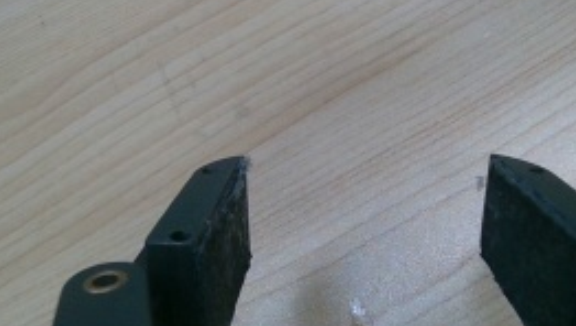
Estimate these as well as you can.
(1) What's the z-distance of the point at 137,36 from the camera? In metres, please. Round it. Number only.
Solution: 0.20
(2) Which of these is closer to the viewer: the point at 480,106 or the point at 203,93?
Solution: point at 480,106
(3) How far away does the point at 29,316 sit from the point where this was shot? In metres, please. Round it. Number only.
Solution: 0.15
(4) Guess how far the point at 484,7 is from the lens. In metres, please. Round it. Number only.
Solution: 0.16
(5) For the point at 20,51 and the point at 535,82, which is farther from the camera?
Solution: point at 20,51
